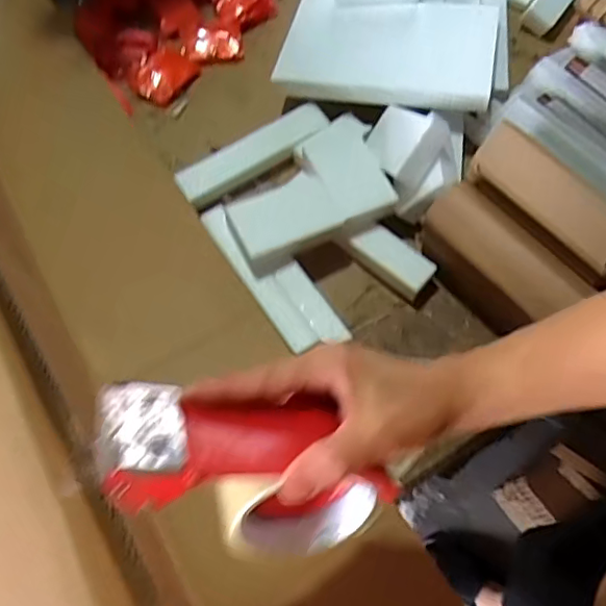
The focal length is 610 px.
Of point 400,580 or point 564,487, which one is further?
point 564,487

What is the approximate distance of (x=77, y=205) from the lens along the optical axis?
0.691 metres

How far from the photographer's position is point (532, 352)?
1.159 feet

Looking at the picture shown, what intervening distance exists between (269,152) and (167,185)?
127 millimetres

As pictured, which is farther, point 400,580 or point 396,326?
point 396,326

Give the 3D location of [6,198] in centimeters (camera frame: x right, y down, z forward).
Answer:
(-33.7, -11.9, 69.0)

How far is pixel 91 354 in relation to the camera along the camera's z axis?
61.9 cm

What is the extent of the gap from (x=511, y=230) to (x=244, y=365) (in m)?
0.300

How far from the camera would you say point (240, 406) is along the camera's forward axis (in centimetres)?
32.5

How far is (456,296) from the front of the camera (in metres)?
0.680

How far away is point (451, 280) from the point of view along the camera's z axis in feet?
2.206

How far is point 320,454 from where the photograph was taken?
0.307 meters

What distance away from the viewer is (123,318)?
0.645 m

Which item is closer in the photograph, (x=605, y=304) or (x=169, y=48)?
(x=605, y=304)

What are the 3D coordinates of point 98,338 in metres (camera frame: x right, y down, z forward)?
(-0.213, 0.037, 0.632)

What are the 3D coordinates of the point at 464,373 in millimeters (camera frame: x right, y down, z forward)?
(95, 41, 355)

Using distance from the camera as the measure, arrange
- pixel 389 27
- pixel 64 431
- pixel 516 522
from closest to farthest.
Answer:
pixel 64 431
pixel 389 27
pixel 516 522

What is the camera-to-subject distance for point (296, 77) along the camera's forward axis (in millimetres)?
723

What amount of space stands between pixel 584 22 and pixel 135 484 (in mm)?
795

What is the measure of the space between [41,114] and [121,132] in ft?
0.340

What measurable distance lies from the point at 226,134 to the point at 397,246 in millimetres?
273

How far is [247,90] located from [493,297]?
0.426m

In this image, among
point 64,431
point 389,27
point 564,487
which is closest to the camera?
point 64,431
